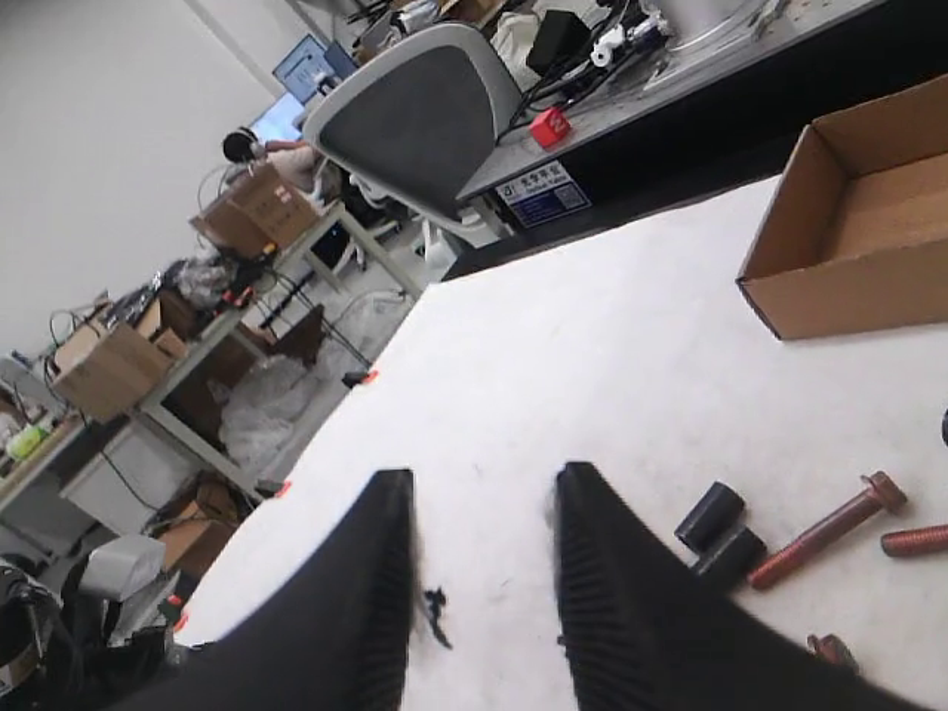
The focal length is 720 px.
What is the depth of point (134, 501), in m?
2.260
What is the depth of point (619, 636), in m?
0.075
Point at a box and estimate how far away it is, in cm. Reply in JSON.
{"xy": [848, 218], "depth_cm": 45.9}
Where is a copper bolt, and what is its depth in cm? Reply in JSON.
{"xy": [880, 495], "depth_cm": 29.6}
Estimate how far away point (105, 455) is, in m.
2.214
